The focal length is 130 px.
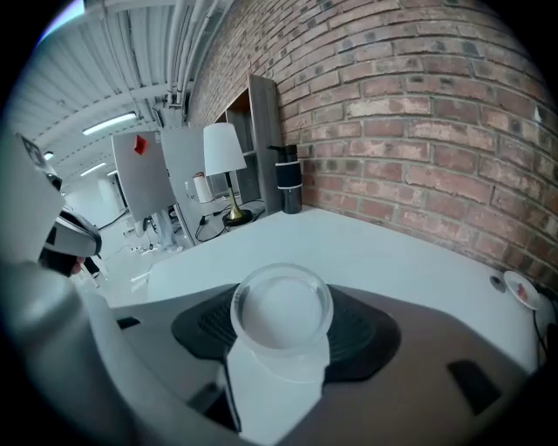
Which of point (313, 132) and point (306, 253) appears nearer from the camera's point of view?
point (306, 253)

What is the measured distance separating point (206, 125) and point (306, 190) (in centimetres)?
165.1

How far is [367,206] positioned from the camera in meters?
0.368

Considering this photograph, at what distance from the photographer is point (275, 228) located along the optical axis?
0.416 m

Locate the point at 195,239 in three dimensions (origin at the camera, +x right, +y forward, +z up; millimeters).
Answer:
(-311, 430, -62)

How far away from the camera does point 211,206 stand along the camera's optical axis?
789 millimetres

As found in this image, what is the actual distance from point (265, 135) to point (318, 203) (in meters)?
0.350

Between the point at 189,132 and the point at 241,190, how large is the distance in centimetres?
117.8

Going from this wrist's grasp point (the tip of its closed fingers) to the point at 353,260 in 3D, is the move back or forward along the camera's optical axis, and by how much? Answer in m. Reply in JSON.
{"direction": "forward", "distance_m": 0.152}

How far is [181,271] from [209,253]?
0.087 m

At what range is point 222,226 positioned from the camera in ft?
1.649

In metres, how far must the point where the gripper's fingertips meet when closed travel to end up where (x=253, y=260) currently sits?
0.200

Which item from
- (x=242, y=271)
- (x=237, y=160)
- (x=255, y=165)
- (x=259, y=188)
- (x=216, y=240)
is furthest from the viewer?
(x=259, y=188)

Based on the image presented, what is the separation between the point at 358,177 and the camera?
35.7 centimetres

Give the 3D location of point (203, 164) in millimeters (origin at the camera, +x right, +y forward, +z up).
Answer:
(-901, 1334, 684)

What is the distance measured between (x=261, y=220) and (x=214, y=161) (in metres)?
0.263

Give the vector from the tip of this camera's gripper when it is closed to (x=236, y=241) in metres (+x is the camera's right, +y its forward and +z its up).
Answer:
(-0.122, 0.264, -0.002)

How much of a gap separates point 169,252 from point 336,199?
2184 mm

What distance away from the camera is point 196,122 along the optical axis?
5.333ft

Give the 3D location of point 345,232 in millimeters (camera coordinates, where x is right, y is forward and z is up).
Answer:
(184, 354, -27)

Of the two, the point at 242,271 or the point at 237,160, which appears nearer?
the point at 242,271

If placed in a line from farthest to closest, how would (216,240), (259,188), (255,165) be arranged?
(259,188) → (255,165) → (216,240)

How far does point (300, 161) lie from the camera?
0.508 meters

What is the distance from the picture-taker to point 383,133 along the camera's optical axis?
25.4cm

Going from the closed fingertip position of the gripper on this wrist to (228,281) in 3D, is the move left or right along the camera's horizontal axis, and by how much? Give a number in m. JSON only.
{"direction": "left", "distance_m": 0.098}

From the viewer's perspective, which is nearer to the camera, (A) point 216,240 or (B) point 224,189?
(A) point 216,240

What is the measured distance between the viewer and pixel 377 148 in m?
0.282
